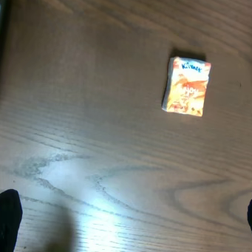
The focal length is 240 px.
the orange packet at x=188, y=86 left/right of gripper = Right.
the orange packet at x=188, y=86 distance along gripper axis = 9.0 in.
